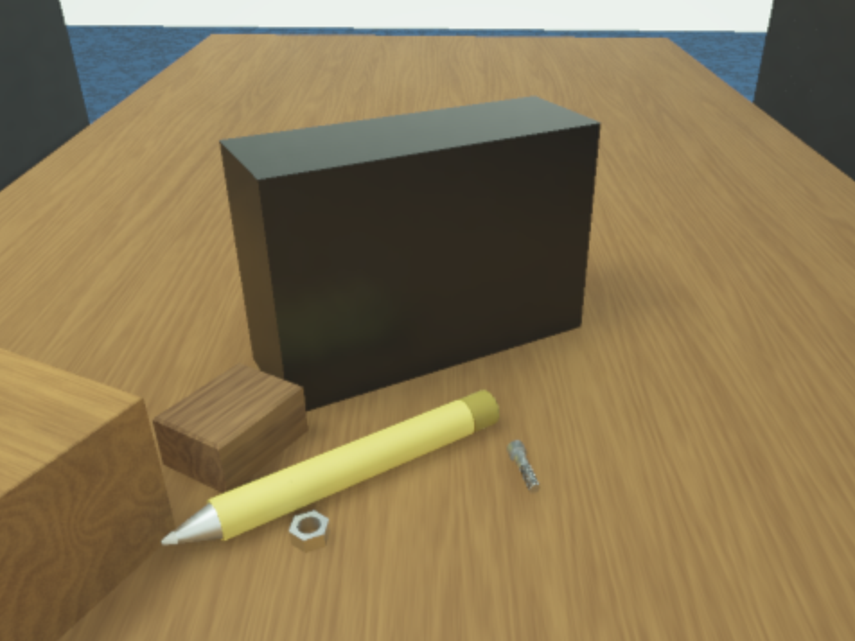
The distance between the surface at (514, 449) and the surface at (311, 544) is 9.1 cm.
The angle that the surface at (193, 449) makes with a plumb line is 1°.
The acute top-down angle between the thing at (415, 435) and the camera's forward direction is 58°.
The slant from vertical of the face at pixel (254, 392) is 90°.
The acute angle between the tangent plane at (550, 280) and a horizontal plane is 90°.
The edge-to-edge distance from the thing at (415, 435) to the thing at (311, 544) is 0.5 cm.
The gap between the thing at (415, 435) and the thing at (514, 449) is 1.6 cm.
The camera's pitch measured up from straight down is 60°.
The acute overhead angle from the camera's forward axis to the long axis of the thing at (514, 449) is 11°.
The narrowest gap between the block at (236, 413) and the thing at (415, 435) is 1.0 cm.
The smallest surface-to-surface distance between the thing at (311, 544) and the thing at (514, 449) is 7.8 cm.
